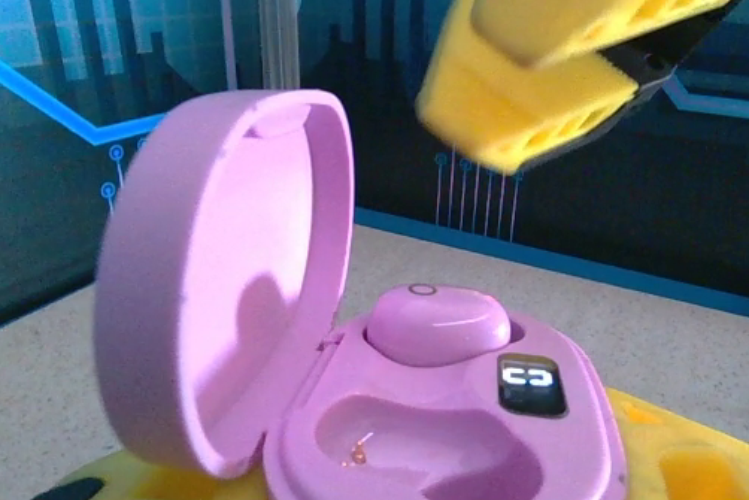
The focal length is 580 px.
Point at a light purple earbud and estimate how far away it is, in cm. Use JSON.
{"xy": [424, 324], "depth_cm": 8.0}
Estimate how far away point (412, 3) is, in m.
0.736
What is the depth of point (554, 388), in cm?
7.2
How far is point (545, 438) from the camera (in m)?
0.062
